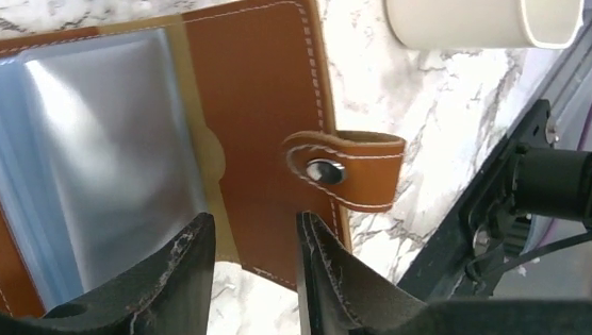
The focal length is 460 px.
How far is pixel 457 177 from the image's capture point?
1.214 feet

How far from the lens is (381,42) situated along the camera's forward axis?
0.914 feet

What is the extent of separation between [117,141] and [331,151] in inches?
2.97

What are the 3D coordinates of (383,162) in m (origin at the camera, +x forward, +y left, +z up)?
(0.120, -0.023, 0.001)

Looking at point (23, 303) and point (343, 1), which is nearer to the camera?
point (23, 303)

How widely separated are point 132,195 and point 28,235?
0.034m

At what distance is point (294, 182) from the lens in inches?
5.68

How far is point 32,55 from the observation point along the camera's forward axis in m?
0.137

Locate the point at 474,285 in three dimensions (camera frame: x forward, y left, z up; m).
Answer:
(0.406, -0.155, -0.103)

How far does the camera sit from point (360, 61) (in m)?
0.266

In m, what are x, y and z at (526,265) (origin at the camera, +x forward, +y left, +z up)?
(0.501, -0.247, -0.105)

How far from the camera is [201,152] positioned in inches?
6.57

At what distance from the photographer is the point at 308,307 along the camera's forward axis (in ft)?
0.328

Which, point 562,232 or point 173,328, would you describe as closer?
point 173,328

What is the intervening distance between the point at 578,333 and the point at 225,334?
20.2cm

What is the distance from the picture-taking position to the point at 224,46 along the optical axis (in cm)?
14.2

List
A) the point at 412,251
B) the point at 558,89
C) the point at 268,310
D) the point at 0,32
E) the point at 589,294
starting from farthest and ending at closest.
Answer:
the point at 589,294 > the point at 558,89 > the point at 412,251 > the point at 268,310 > the point at 0,32

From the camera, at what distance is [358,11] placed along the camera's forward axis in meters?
0.260

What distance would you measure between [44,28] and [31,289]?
0.281ft

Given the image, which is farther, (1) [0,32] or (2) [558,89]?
(2) [558,89]

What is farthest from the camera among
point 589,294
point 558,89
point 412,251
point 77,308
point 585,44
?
point 589,294

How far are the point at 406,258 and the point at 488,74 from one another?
0.579ft
